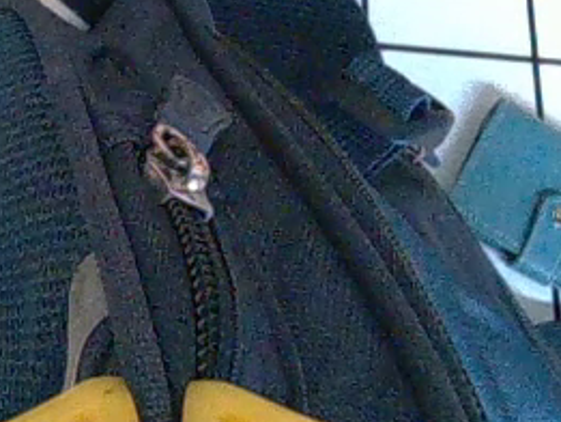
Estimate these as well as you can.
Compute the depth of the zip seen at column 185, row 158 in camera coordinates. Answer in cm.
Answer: 12.9 centimeters
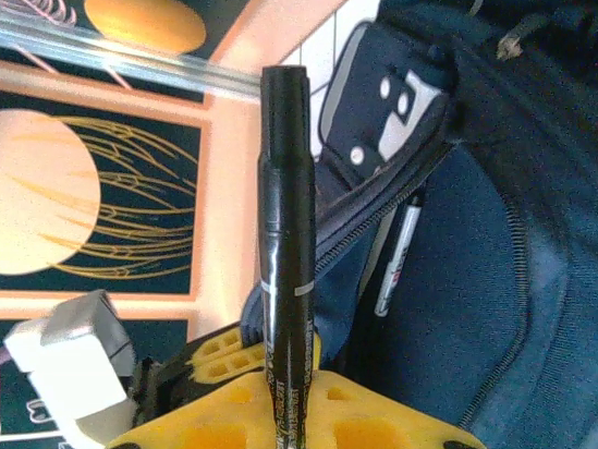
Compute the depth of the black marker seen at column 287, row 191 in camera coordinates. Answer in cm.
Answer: 7.1 centimeters
